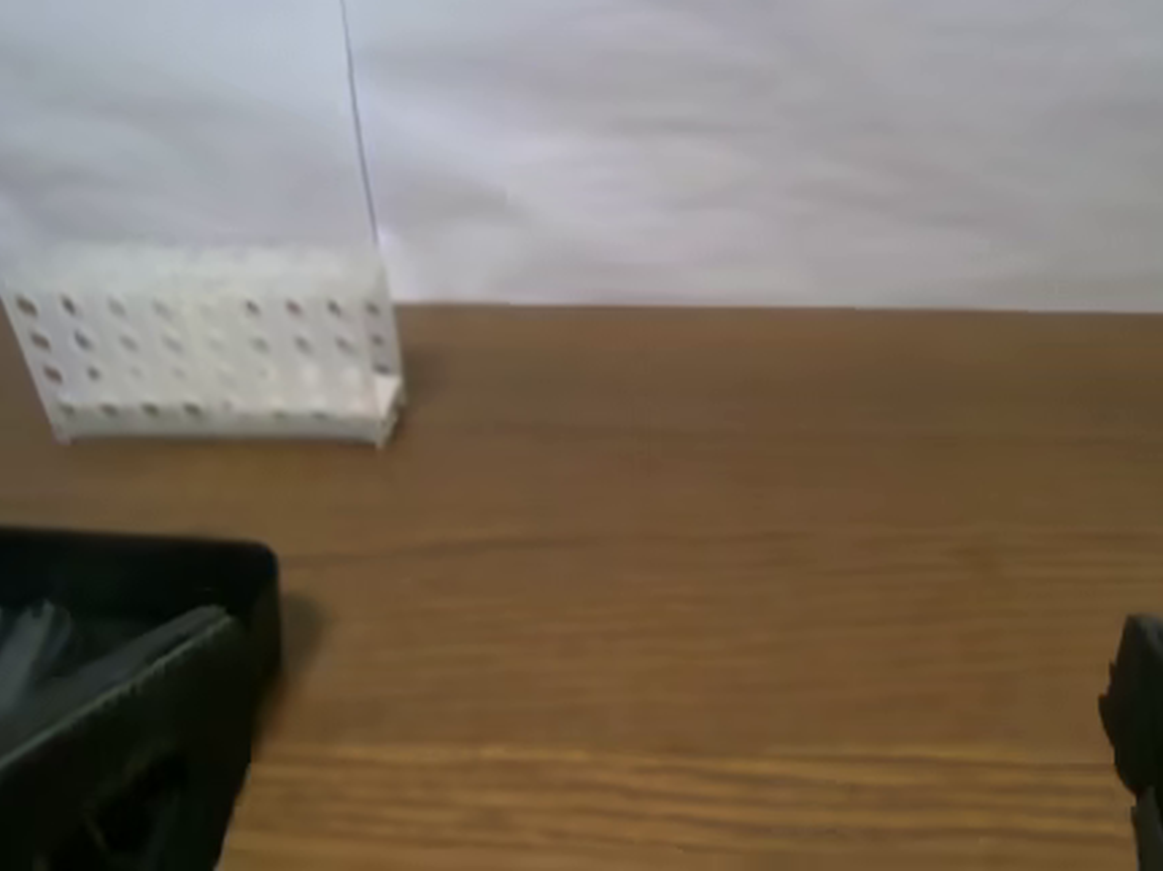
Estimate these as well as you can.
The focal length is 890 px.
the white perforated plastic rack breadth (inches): 3.8
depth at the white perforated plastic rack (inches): 17.6
